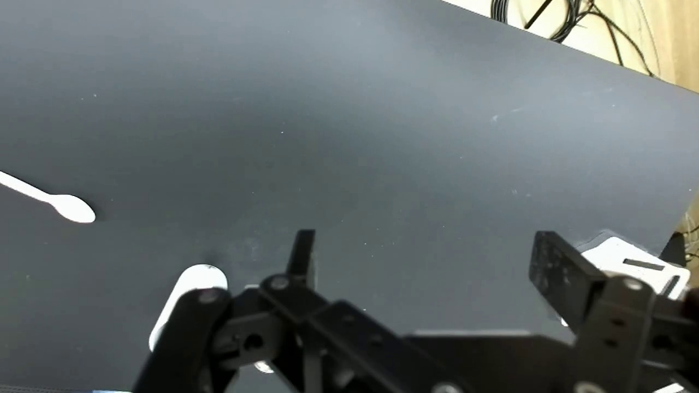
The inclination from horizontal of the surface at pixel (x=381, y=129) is 0°.
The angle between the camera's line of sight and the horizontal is 65°.
